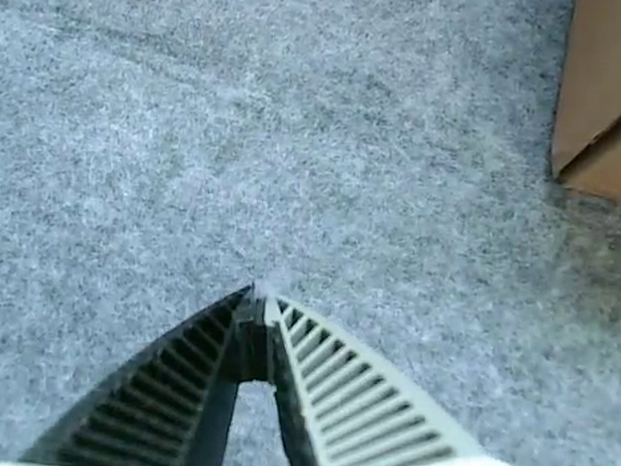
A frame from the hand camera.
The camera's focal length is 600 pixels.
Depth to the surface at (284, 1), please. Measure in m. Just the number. 0.18
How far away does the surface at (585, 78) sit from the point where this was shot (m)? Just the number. 0.16
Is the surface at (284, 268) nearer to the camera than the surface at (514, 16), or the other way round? surface at (284, 268)
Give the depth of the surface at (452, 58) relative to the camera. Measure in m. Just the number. 0.18
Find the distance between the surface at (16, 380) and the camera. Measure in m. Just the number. 0.14
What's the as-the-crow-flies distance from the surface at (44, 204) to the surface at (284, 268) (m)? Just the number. 0.07
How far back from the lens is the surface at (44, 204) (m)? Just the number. 0.15
